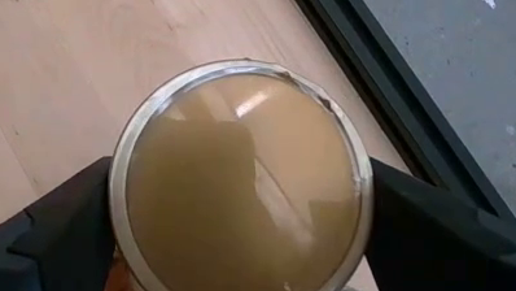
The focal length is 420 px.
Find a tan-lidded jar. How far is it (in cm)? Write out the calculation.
Pixel: (240, 172)
Edge pixels: (110, 195), (371, 195)
Span in pixels = 371 - 110 = 261 px
Real span ~ 5.6 cm
Depth = focal length * real span / span in pixels = 420 * 5.6 / 261 = 9.0 cm
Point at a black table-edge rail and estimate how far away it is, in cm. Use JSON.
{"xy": [412, 122], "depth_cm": 19.7}
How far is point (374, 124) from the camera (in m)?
0.209
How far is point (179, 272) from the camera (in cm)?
8.4
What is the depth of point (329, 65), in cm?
21.3
